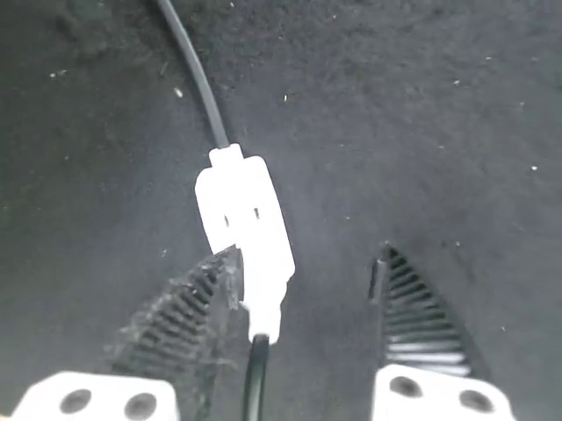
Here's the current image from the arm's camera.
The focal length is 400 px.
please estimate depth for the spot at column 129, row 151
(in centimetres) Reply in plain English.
15.4 cm or so.

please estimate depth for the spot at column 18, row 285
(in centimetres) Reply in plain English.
16.8 cm or so.

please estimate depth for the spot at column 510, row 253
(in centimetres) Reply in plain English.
18.6 cm or so.

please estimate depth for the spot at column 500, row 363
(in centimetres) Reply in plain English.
20.8 cm or so.

